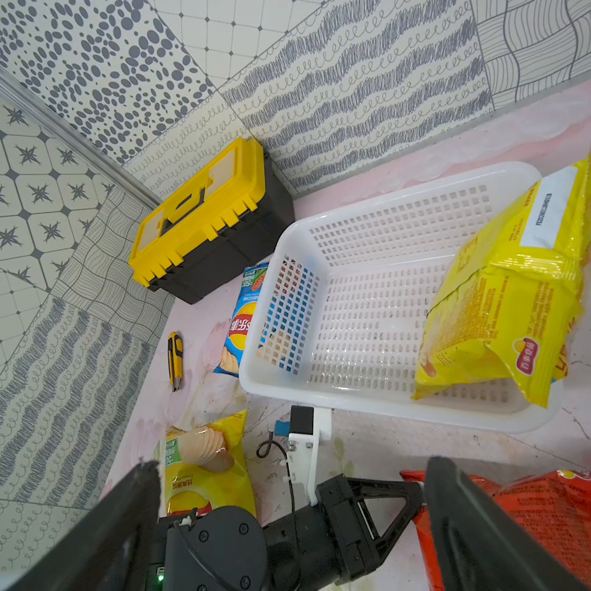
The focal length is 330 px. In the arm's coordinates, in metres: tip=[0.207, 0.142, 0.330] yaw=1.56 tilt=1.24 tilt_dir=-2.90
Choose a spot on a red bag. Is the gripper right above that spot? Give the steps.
Red bag: at (564, 503)
Going straight down, the gripper lands at: (498, 553)
Gap right in the picture ~ 0.062 m
Gap up in the picture ~ 0.025 m
Picture right, in the arm's axes = (cos(yaw), sin(yaw)) = (cos(1.56), sin(1.56)) = (0.011, 1.000)
Picture up, in the arm's axes = (-sin(yaw), cos(yaw)) = (-1.000, 0.011)
Move = gap right * picture right + gap up * picture up = 0.062 * (0.011, 1.000) + 0.025 * (-1.000, 0.011) = (-0.024, 0.062) m
Target = tip + move = (0.207, 0.142) + (-0.024, 0.062) = (0.183, 0.204) m
Length of the move = sqrt((-0.024)**2 + 0.062**2) = 0.066 m
Lined up (within 0.02 m)? 0.066 >= 0.02, so no
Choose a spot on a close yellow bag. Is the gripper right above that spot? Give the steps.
Close yellow bag: at (505, 314)
Going straight down, the gripper lands at: (498, 553)
Gap right in the picture ~ 0.073 m
Gap up in the picture ~ 0.109 m
Picture right, in the arm's axes = (cos(yaw), sin(yaw)) = (cos(1.56), sin(1.56)) = (0.011, 1.000)
Picture up, in the arm's axes = (-sin(yaw), cos(yaw)) = (-1.000, 0.011)
Move = gap right * picture right + gap up * picture up = 0.073 * (0.011, 1.000) + 0.109 * (-1.000, 0.011) = (-0.108, 0.074) m
Target = tip + move = (0.207, 0.142) + (-0.108, 0.074) = (0.099, 0.216) m
Length of the move = sqrt((-0.108)**2 + 0.074**2) = 0.131 m
Lined up (within 0.02 m)? 0.131 >= 0.02, so no
